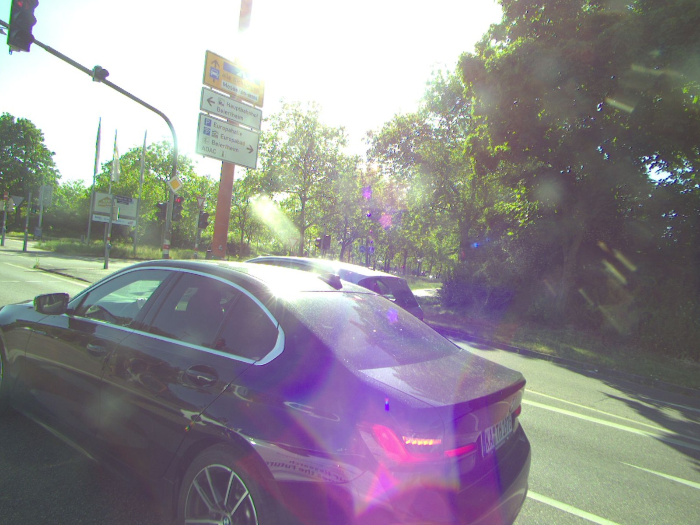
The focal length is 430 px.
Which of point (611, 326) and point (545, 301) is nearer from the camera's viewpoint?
point (611, 326)

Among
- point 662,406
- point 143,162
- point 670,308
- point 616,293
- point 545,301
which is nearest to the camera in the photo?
point 662,406

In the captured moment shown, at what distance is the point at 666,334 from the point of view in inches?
425

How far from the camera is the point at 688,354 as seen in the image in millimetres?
10348

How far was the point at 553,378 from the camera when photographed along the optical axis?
817 centimetres

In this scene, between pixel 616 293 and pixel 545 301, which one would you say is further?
pixel 545 301

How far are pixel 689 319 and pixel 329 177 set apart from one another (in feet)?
86.5

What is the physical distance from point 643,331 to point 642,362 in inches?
52.4

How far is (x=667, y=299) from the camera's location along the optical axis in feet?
38.6

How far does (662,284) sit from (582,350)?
342cm

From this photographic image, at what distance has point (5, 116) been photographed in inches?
2225

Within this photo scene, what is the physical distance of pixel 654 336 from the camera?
1106cm

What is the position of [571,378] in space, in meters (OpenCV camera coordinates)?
(4.49, 2.26, 8.46)

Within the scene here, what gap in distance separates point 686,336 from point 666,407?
4.86m

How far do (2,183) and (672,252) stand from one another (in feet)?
229

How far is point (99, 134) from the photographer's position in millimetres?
34443

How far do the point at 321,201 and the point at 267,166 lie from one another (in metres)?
5.05

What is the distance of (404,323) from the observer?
2.56 m

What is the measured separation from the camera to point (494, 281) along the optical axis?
50.7 feet

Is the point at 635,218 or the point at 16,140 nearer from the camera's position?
the point at 635,218

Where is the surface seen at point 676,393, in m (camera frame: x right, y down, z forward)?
(6.61, 2.55, 8.36)

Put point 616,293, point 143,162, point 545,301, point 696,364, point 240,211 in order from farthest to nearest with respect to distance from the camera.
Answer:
1. point 240,211
2. point 143,162
3. point 545,301
4. point 616,293
5. point 696,364

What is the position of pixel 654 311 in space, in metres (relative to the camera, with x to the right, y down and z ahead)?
(8.40, 1.29, 11.46)
